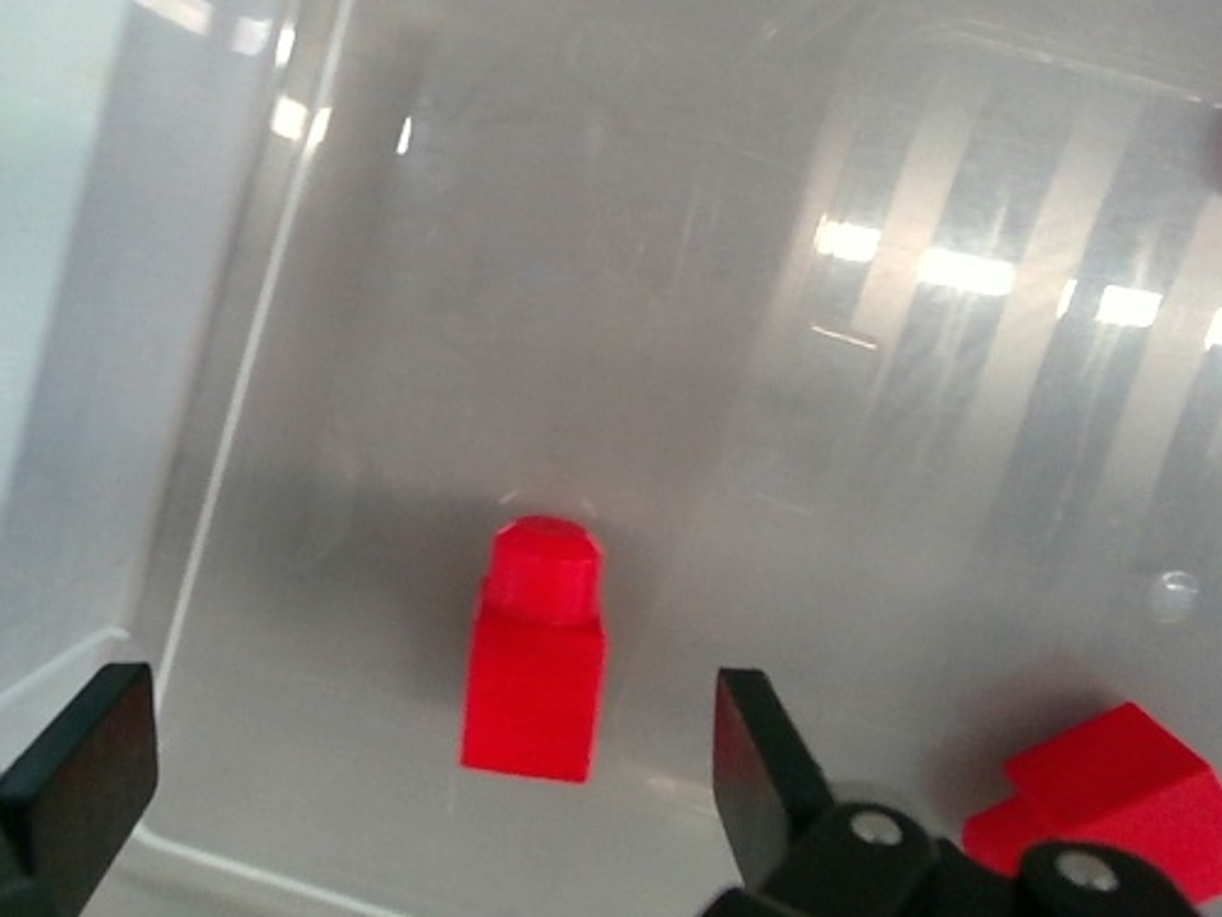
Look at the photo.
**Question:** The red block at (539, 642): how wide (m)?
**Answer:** I'd put it at 0.030 m.

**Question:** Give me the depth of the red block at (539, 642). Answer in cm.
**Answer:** Approximately 21.8 cm.

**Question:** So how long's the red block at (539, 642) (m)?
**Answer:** close to 0.061 m

